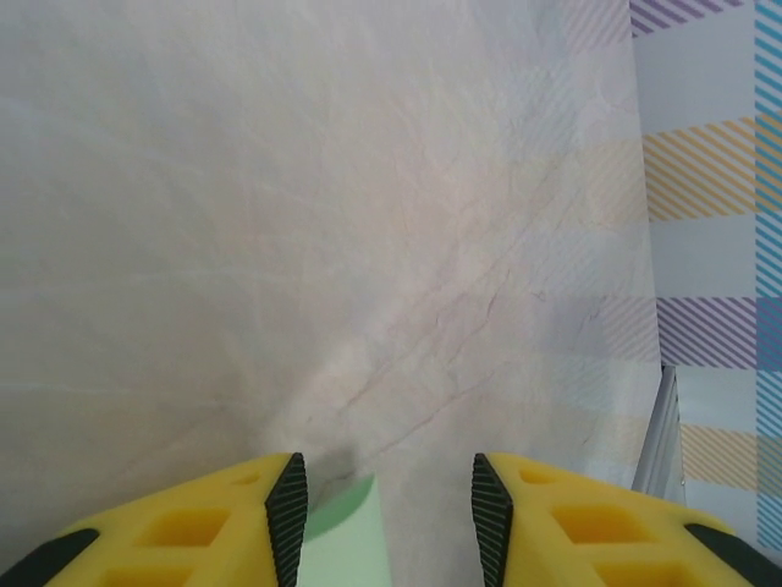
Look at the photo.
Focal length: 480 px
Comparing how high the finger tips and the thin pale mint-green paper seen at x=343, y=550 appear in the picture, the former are higher.
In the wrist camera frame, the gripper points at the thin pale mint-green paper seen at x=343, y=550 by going down.
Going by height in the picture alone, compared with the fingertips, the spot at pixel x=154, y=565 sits lower.
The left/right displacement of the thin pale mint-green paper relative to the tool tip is 11 mm left.
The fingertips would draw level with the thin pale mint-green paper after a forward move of 10 mm.
